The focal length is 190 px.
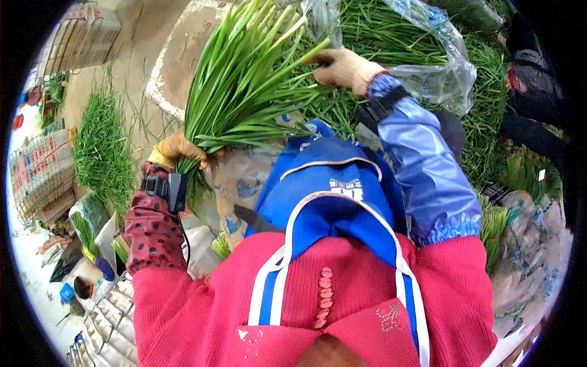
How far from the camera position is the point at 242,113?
28.9 cm

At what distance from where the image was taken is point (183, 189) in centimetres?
29.1

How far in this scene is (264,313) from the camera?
0.410ft

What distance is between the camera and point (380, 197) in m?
0.285

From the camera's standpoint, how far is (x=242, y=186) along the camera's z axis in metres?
0.353

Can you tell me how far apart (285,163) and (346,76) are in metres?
0.196

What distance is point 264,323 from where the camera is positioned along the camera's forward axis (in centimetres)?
12.0

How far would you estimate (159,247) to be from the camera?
0.706ft

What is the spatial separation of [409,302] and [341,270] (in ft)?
0.265

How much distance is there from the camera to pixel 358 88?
0.249 m

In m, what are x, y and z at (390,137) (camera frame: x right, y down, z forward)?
(0.142, -0.073, 0.238)

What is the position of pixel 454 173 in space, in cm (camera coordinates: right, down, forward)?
(21.4, -2.0, 17.9)

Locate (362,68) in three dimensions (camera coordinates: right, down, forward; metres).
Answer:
(0.109, -0.187, 0.235)

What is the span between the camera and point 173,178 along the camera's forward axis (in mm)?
282
